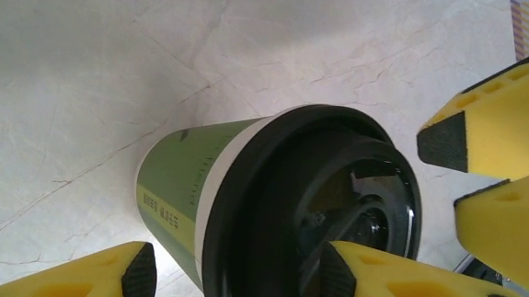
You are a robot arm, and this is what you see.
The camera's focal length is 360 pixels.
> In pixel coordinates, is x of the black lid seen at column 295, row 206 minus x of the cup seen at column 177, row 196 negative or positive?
Positive.
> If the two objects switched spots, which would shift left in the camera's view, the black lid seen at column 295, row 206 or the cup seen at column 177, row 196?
The black lid.
